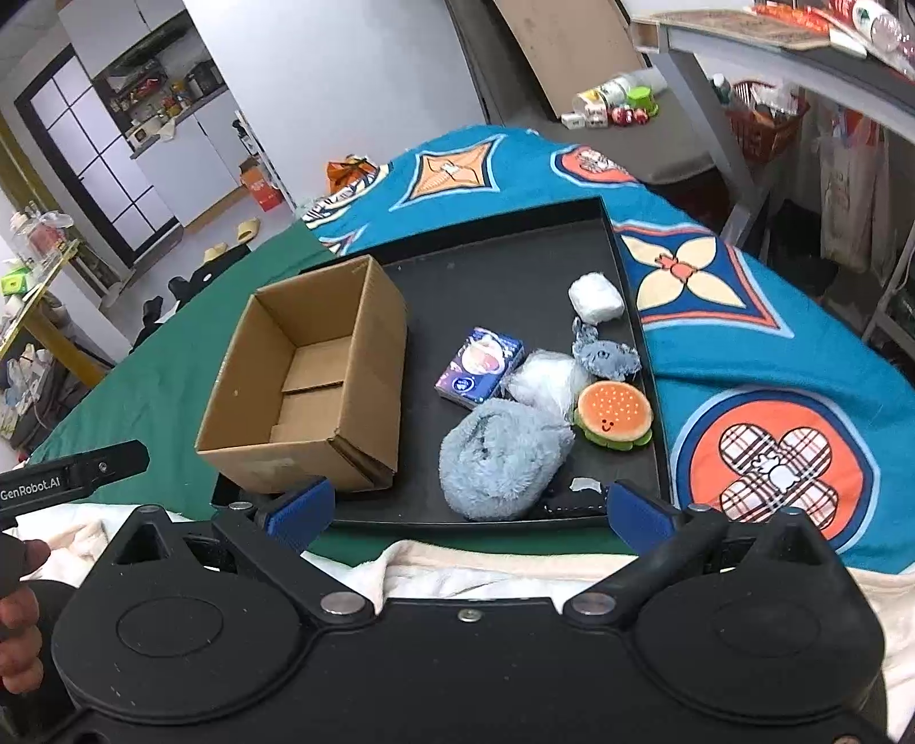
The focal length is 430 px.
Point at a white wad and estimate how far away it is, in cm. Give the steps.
Position in the image: (595, 298)
Edge pixels: (583, 274), (607, 322)
Size in the image = sqrt((607 - 583)^2 + (322 - 274)^2) = 54 px
Actual size: about 4.9 cm
Distance = focal length * actual size / size in the image = 430 * 4.9 / 54 = 39.0 cm
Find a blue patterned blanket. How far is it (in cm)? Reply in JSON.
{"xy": [744, 355], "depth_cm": 31.5}
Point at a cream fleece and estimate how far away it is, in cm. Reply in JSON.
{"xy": [504, 567], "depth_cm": 27.5}
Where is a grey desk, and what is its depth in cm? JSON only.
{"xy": [744, 63], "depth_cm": 25.6}
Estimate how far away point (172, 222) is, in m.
2.50
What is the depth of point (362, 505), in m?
0.34
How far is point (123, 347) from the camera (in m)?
1.55
